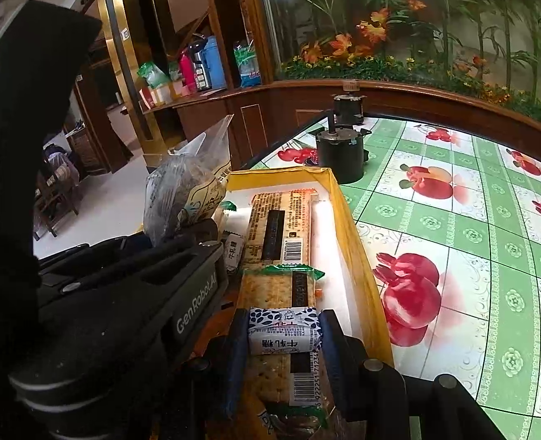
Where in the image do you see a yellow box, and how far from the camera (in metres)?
(363, 254), 0.150 metres

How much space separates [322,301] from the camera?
0.176 meters

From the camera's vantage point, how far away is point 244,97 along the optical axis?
49.39 inches

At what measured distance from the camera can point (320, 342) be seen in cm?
10.4

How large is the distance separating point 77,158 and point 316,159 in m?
4.255

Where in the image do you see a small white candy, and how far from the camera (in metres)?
[282, 332], 0.106 metres

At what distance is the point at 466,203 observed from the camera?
233mm

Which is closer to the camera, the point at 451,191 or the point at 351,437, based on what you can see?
the point at 351,437

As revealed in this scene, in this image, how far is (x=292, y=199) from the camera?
0.800 ft

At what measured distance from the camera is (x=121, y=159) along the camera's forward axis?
10.321 ft

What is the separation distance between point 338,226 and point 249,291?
0.095 metres

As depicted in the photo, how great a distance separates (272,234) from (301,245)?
0.089 feet

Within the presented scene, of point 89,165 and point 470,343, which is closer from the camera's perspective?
point 470,343

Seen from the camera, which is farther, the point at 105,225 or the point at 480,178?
the point at 105,225

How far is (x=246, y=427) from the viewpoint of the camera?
0.239 ft

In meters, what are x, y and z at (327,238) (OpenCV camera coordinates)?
(0.051, 0.016, 0.223)

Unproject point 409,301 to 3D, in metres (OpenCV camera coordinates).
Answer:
(0.104, 0.059, 0.161)

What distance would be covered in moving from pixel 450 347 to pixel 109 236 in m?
2.201

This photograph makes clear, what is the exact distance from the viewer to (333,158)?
0.930 ft
